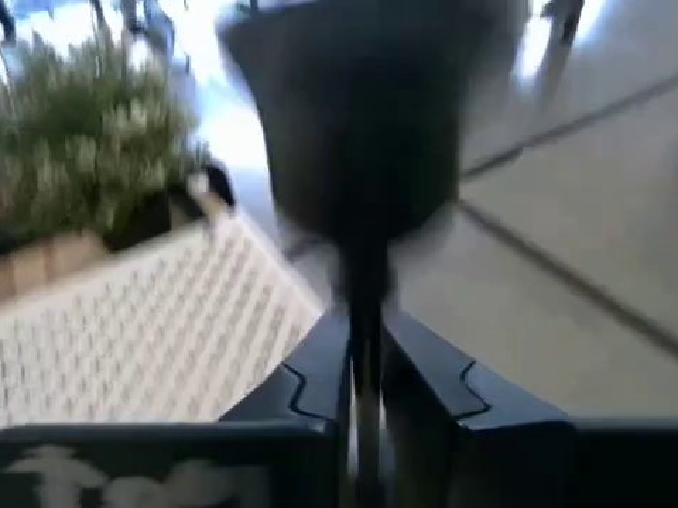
| camera-to-black candle stick holder @ (359, 127) distance | 8 cm |
| closer one (point (578, 385), point (132, 95)) | point (132, 95) |
| point (586, 206) to the black candle stick holder @ (359, 127) straight line | 194 cm |
| point (586, 206) depth estimate | 178 cm |
